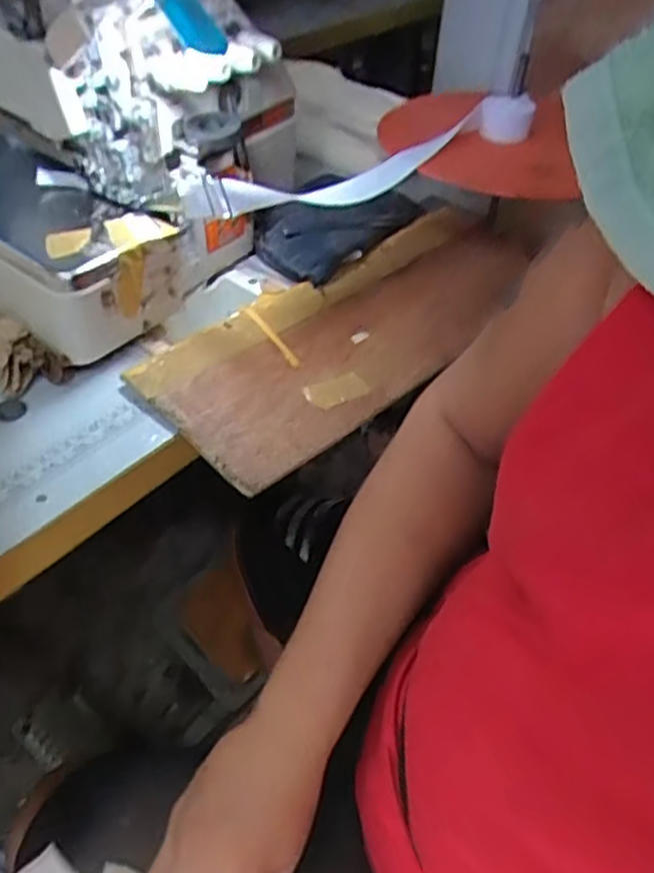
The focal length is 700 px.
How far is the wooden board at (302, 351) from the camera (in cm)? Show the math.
Edge pixels: (186, 439), (513, 243)
Real size ~ 32.9 cm
Size in pixels = sqrt((513 - 186)**2 + (439 - 243)**2) = 381 px
Distance = focal length * real size / size in pixels = 700 * 32.9 / 381 = 60.4 cm
